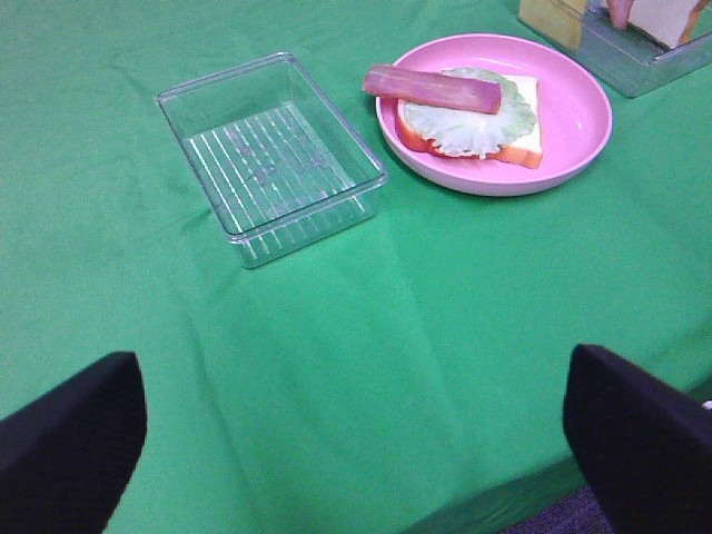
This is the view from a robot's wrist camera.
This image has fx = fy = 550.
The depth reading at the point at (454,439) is 34.9 cm.
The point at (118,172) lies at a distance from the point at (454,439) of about 36.5 cm.
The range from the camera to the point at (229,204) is 47.2 cm.
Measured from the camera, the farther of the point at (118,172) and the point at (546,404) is the point at (118,172).
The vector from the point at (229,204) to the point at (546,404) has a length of 29.3 cm.
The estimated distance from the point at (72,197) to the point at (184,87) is 13.6 cm.
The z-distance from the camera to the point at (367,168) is 44.7 cm.
